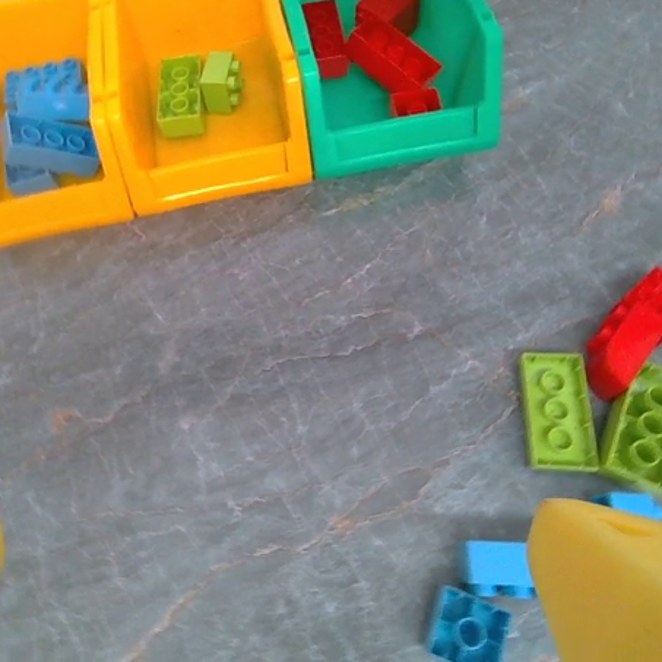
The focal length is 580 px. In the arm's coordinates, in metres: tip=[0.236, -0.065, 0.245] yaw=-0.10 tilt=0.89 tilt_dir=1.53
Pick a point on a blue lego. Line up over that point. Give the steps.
Blue lego: pixel (494, 563)
Going straight down, the gripper lands at: (303, 563)
Gap right in the picture ~ 0.091 m
Gap up in the picture ~ -0.002 m
Picture right, in the arm's axes = (cos(yaw), sin(yaw)) = (cos(-0.10), sin(-0.10)) = (0.995, -0.100)
Picture up, in the arm's axes = (-sin(yaw), cos(yaw)) = (0.100, 0.995)
Move = gap right * picture right + gap up * picture up = 0.091 * (0.995, -0.100) + (-0.002) * (0.100, 0.995) = (0.090, -0.011) m
New position = tip + move = (0.236, -0.065) + (0.090, -0.011) = (0.326, -0.076) m
Length of the move = sqrt(0.090**2 + (-0.011)**2) = 0.091 m
Already lined up (within 0.02 m)? 0.091 >= 0.02, so no
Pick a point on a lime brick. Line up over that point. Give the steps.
Lime brick: pixel (560, 424)
Going straight down, the gripper lands at: (303, 563)
Gap right in the picture ~ 0.143 m
Gap up in the picture ~ 0.068 m
Picture right, in the arm's axes = (cos(yaw), sin(yaw)) = (cos(-0.10), sin(-0.10)) = (0.995, -0.100)
Picture up, in the arm's axes = (-sin(yaw), cos(yaw)) = (0.100, 0.995)
Move = gap right * picture right + gap up * picture up = 0.143 * (0.995, -0.100) + 0.068 * (0.100, 0.995) = (0.149, 0.053) m
New position = tip + move = (0.236, -0.065) + (0.149, 0.053) = (0.385, -0.012) m
Length of the move = sqrt(0.149**2 + 0.053**2) = 0.158 m
Already lined up (within 0.02 m)? 0.158 >= 0.02, so no
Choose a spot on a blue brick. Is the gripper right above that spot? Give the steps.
Blue brick: pixel (37, 143)
Going straight down, the gripper lands at: (303, 563)
Gap right in the picture ~ -0.172 m
Gap up in the picture ~ 0.268 m
Picture right, in the arm's axes = (cos(yaw), sin(yaw)) = (cos(-0.10), sin(-0.10)) = (0.995, -0.100)
Picture up, in the arm's axes = (-sin(yaw), cos(yaw)) = (0.100, 0.995)
Move = gap right * picture right + gap up * picture up = -0.172 * (0.995, -0.100) + 0.268 * (0.100, 0.995) = (-0.144, 0.284) m
New position = tip + move = (0.236, -0.065) + (-0.144, 0.284) = (0.092, 0.219) m
Length of the move = sqrt((-0.144)**2 + 0.284**2) = 0.318 m
Lined up (within 0.02 m)? 0.318 >= 0.02, so no
